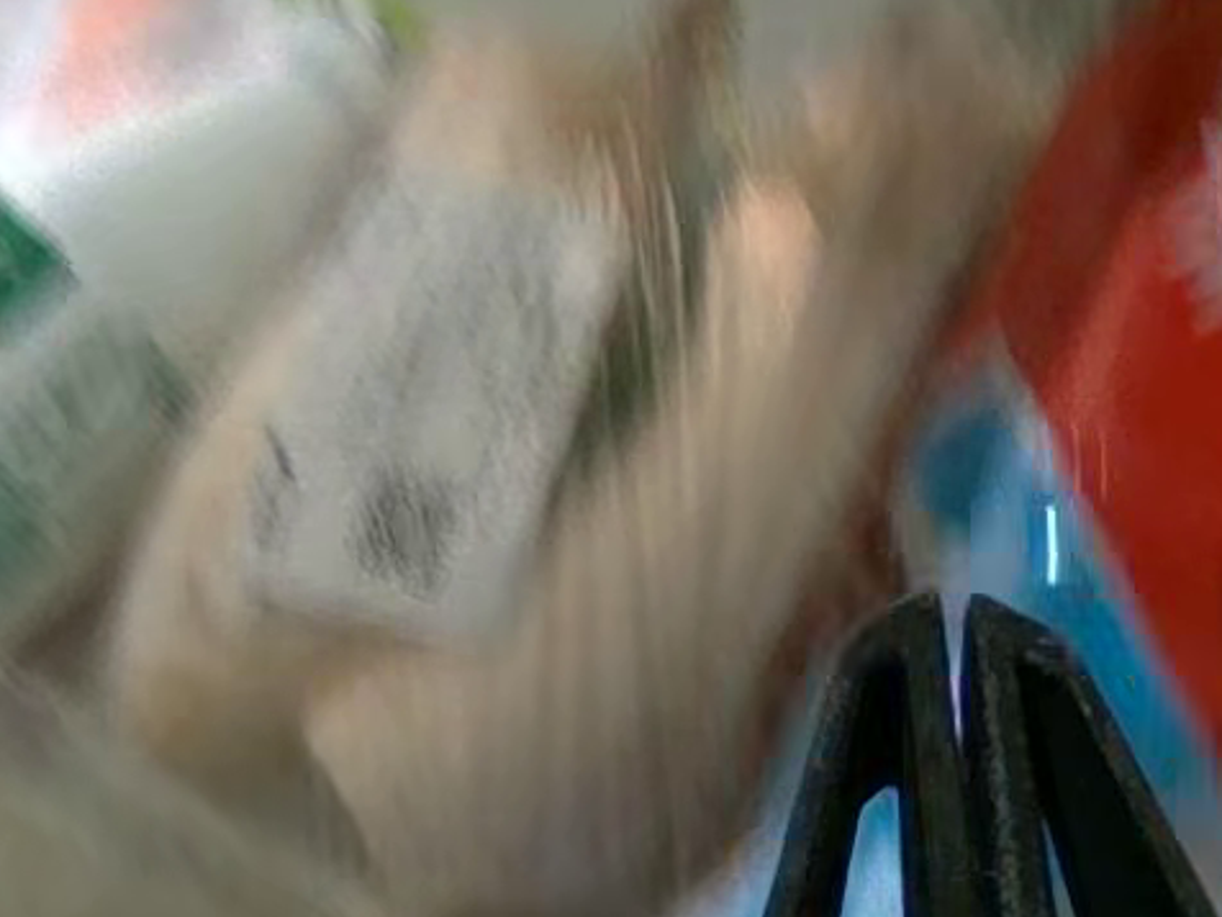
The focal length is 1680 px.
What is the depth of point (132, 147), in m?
0.245
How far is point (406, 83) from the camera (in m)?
0.252
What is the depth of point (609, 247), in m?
0.226
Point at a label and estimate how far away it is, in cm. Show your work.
Location: (458, 314)
Endpoints: (294, 364), (568, 443)
Apparent size = √((568 − 294)² + (443 − 364)²) = 285 px
Actual size ≈ 4.0 cm
Distance = focal length × actual size ÷ apparent size = 1680 × 4.0 ÷ 285 = 23.6 cm
